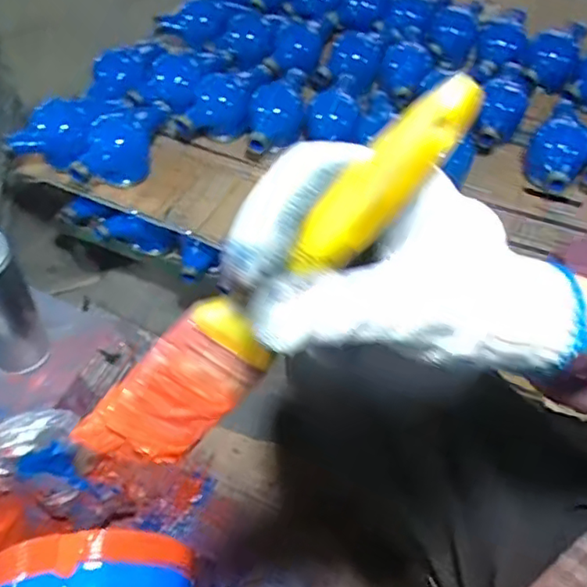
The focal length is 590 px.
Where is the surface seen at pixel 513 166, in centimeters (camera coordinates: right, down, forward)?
(35.5, -20.5, 95.6)

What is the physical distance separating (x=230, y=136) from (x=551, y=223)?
0.503 metres

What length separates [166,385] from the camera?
20.4cm

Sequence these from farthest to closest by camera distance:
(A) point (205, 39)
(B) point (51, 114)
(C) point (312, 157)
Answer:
(A) point (205, 39) > (B) point (51, 114) > (C) point (312, 157)

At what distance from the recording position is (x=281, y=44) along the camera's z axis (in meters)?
1.009

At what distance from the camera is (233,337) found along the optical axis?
20.0 centimetres

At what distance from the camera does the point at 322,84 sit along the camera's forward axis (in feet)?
3.201

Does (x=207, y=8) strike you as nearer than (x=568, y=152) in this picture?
No

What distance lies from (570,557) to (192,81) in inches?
31.35

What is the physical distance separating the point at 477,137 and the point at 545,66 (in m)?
0.236

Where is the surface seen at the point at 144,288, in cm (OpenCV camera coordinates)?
(-27.7, -0.9, 110.0)

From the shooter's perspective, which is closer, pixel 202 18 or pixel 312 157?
pixel 312 157

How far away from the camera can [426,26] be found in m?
1.085

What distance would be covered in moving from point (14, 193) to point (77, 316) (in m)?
0.504

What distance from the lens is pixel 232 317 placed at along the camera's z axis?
0.646 ft

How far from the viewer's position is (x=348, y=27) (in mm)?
1071

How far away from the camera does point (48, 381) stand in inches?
24.37

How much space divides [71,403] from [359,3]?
887 mm

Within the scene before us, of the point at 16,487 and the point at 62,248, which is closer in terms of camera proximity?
the point at 16,487

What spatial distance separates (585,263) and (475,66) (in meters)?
0.850

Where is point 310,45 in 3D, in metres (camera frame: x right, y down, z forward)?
(0.029, -0.424, 1.006)

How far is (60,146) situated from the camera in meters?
0.815

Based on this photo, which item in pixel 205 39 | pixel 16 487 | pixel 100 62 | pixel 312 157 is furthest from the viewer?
pixel 205 39
